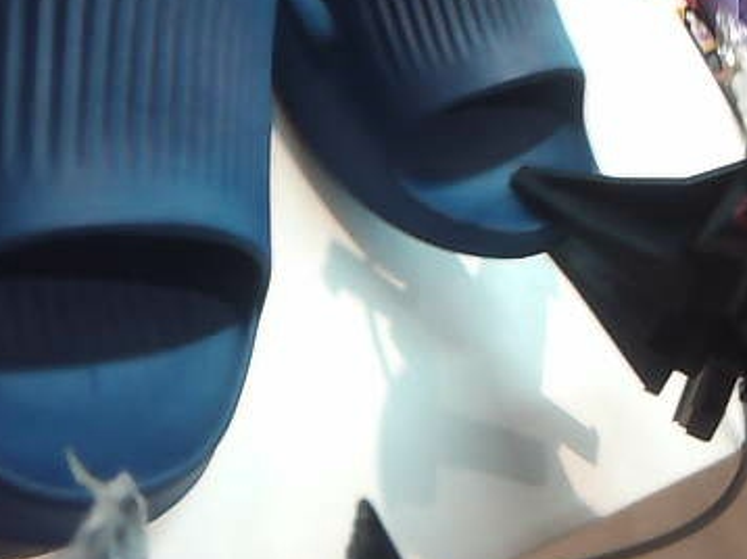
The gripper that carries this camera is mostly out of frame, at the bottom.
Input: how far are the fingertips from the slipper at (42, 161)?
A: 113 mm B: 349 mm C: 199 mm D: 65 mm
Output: A
